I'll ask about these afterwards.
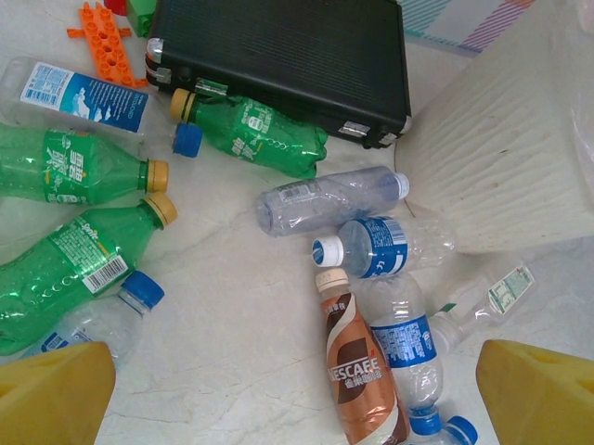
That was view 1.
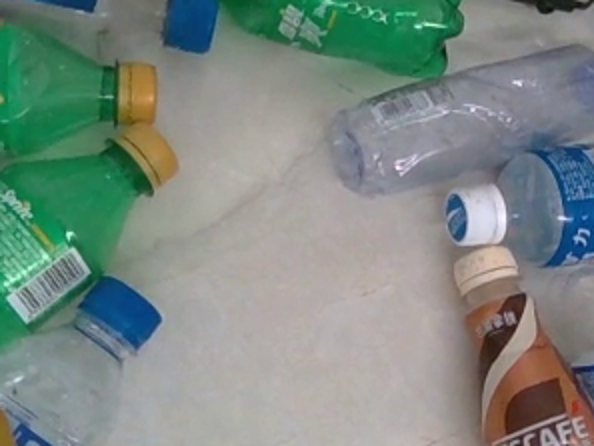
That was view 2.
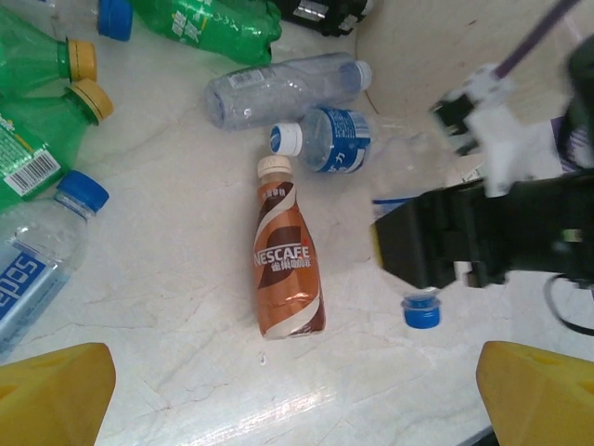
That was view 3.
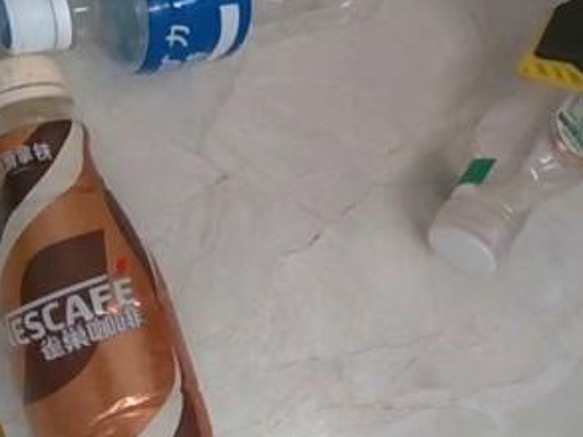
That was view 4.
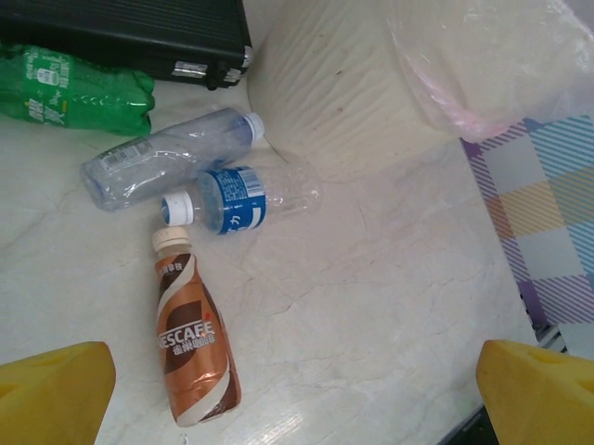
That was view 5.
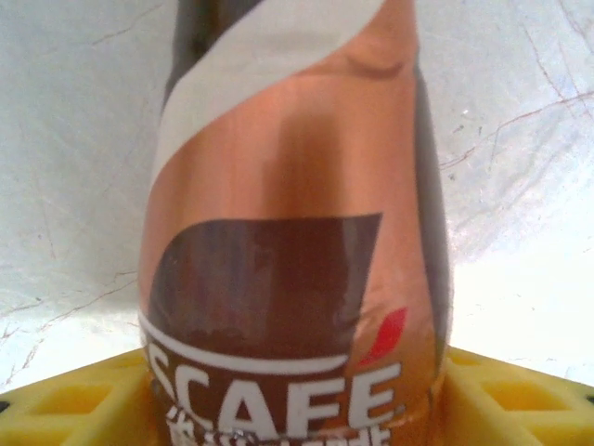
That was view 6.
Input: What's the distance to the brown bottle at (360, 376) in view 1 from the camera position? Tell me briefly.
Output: Maybe 320 mm.
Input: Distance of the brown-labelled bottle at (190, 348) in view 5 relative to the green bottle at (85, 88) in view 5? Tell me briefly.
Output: I get 227 mm.
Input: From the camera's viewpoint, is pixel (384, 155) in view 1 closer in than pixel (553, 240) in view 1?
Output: No
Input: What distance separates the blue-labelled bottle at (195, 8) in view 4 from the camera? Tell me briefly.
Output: It's about 298 mm away.
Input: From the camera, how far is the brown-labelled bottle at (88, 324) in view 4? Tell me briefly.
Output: I'd estimate 274 mm.
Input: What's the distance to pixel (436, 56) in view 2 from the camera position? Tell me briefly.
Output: About 421 mm from the camera.
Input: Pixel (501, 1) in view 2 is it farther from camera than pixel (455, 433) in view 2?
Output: Yes
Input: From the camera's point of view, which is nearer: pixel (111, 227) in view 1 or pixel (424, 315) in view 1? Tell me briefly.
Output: Looks like pixel (111, 227) in view 1.
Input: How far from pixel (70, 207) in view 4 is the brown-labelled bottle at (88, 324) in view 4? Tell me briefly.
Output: Straight line: 42 mm.
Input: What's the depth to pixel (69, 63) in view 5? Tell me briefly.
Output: I'd say 290 mm.
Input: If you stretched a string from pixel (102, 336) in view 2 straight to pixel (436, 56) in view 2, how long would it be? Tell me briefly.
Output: The distance is about 223 mm.
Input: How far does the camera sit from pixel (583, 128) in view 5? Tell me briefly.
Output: That's 578 mm.
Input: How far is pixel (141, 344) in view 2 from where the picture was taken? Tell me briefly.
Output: I'd say 350 mm.
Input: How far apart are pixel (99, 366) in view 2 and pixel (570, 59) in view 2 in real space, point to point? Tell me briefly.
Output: The distance is about 286 mm.
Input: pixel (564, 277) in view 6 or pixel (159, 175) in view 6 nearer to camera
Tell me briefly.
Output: Pixel (159, 175) in view 6 is nearer the lens.
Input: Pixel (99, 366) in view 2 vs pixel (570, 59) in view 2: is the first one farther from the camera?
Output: No
